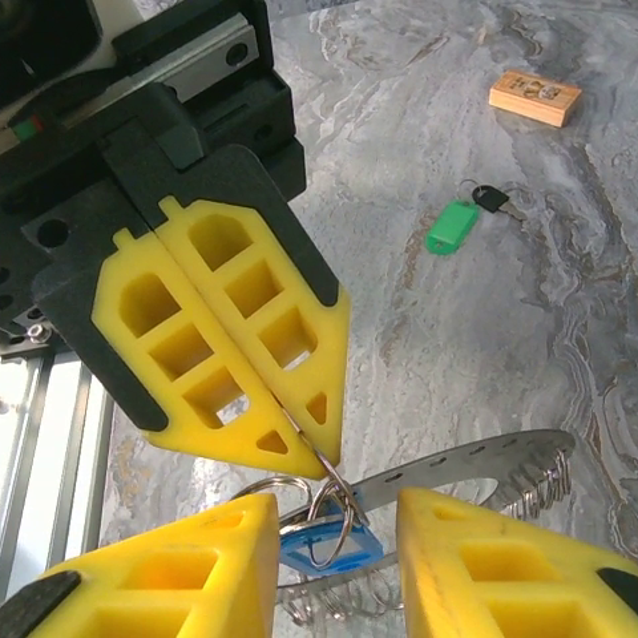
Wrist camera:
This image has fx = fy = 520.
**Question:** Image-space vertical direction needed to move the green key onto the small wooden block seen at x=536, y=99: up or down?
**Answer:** up

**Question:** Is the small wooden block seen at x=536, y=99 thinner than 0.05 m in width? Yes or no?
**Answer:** yes

